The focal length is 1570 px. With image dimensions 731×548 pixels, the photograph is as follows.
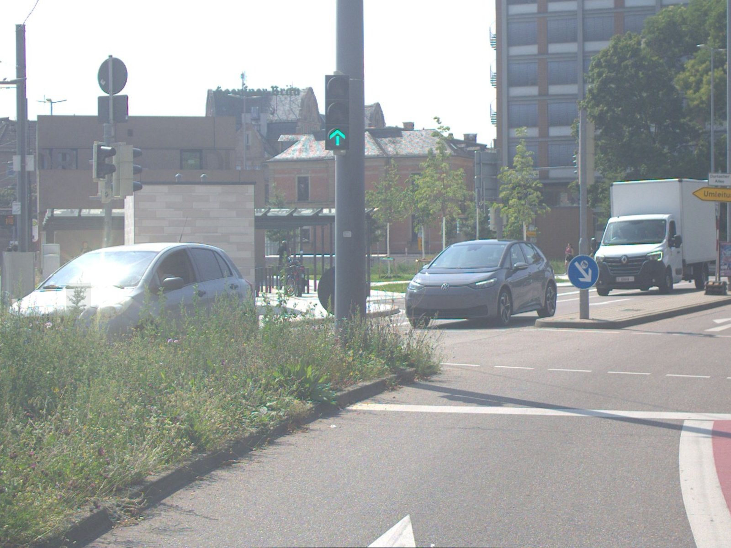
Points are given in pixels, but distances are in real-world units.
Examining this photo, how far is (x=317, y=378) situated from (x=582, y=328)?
42.6 ft

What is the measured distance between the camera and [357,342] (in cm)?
1556

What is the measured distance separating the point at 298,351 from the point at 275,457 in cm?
309

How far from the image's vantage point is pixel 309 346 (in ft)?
46.3

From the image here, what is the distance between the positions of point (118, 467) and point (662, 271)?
35732 millimetres

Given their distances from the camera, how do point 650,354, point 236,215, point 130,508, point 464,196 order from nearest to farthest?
point 130,508 → point 650,354 → point 236,215 → point 464,196

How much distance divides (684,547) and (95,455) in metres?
3.22

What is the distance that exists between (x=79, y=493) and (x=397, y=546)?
1601 mm

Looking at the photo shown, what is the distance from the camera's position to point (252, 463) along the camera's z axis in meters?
10.5

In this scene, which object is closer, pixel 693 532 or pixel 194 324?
pixel 693 532

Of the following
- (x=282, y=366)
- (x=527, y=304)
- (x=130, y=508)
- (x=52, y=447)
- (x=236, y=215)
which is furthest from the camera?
(x=236, y=215)

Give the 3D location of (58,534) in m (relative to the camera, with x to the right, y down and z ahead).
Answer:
(-1.38, 1.17, 7.07)

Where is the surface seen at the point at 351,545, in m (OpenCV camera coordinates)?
(-0.07, 1.35, 7.86)

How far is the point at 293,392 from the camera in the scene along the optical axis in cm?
1287

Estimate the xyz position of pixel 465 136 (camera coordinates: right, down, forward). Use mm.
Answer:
(3499, -4778, 54854)

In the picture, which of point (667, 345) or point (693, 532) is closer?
point (693, 532)

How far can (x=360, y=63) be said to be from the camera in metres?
17.0

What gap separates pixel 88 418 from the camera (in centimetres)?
858

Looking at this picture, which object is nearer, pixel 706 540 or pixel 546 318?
pixel 706 540

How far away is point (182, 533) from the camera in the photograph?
800cm

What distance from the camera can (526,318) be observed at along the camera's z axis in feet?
91.9

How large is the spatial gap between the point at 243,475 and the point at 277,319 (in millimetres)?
4360

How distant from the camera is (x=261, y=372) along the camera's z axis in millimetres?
13018
